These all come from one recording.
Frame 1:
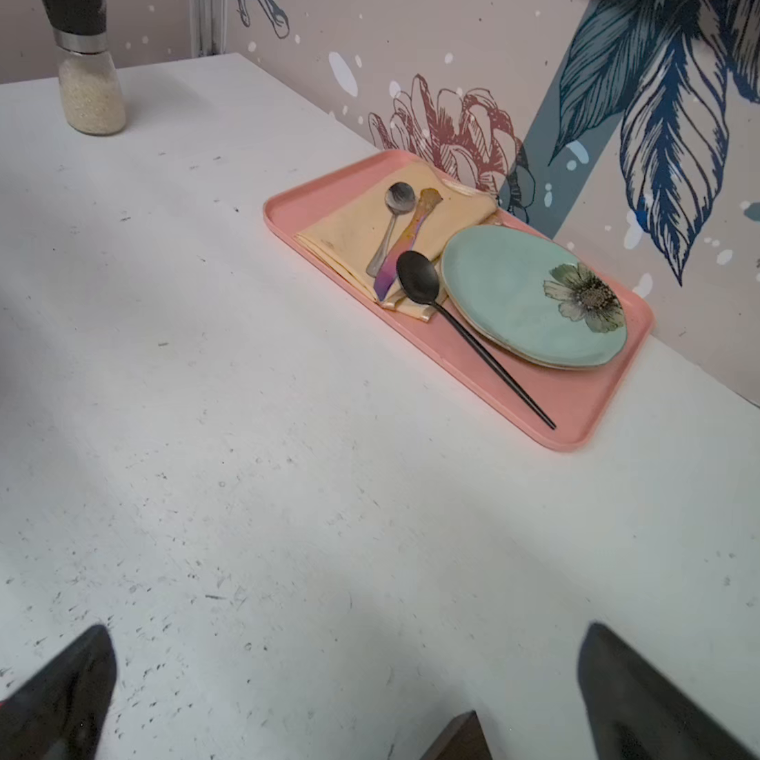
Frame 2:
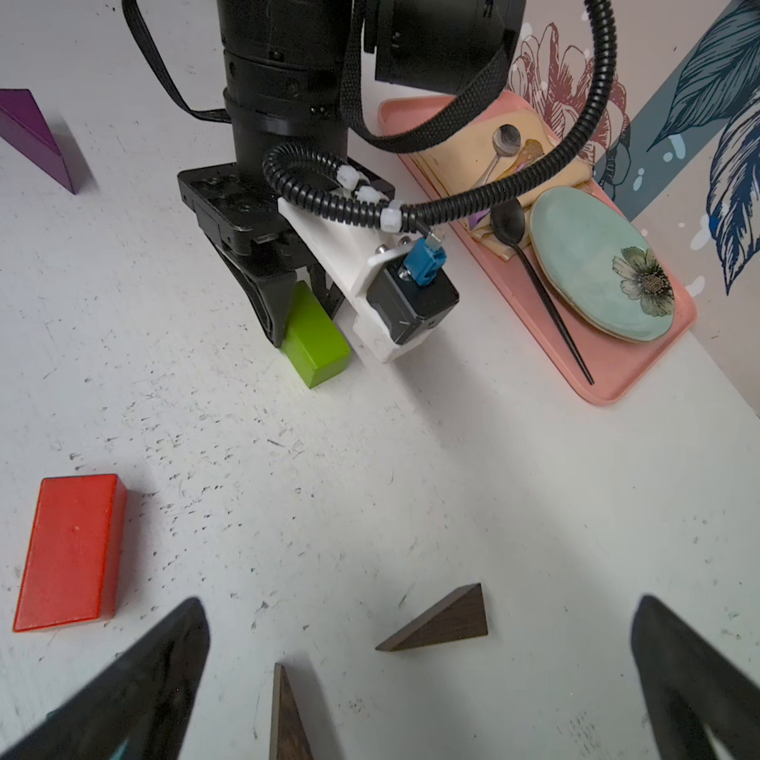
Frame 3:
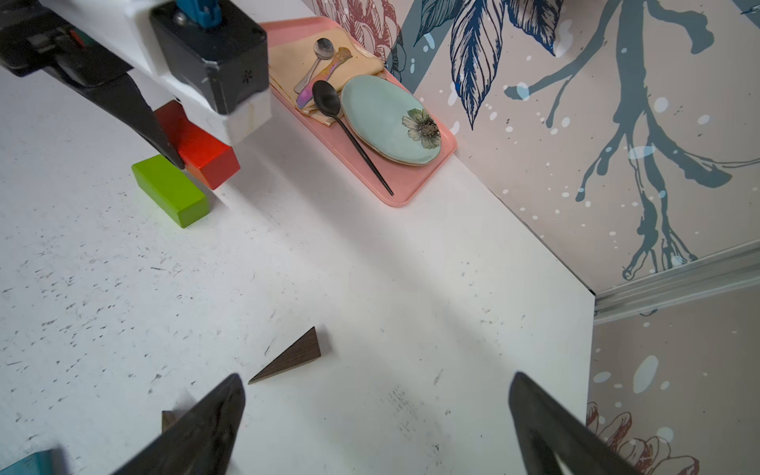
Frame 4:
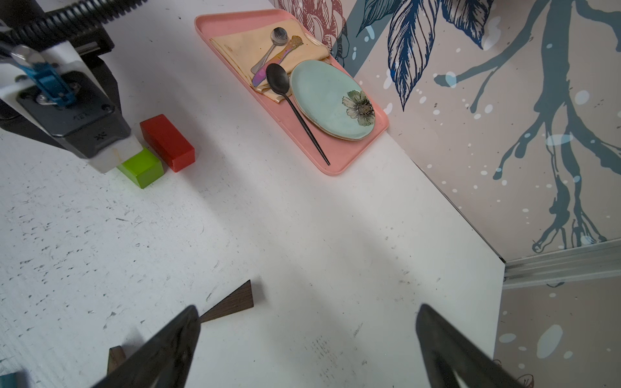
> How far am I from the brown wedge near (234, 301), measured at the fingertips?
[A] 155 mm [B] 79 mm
[A]
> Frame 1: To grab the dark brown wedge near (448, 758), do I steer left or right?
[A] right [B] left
[A]
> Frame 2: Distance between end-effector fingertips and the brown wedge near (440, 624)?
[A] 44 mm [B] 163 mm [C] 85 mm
[B]
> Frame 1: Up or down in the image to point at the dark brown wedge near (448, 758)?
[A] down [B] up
[A]
